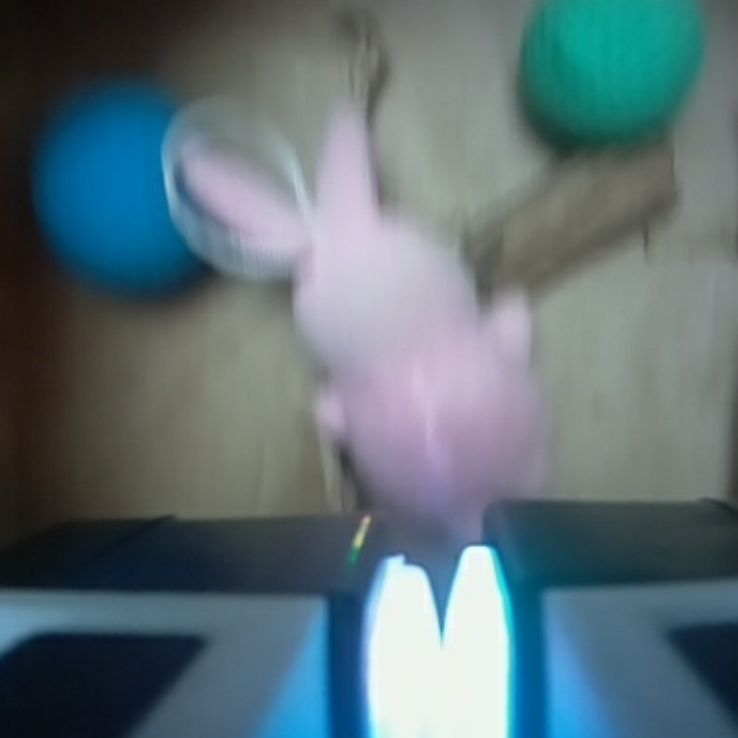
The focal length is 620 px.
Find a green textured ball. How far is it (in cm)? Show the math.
Position in the image: (614, 32)
Edges: (521, 48), (703, 48)
Span in pixels = 703 - 521 = 182 px
Actual span ≈ 3.8 cm
Distance = focal length * actual span / span in pixels = 620 * 3.8 / 182 = 12.9 cm
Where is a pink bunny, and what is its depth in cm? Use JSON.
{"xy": [428, 396], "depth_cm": 12.5}
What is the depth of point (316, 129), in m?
0.150
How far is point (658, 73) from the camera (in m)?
0.123
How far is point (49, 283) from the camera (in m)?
0.151
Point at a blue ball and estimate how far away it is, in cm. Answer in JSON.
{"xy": [101, 209], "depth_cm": 12.2}
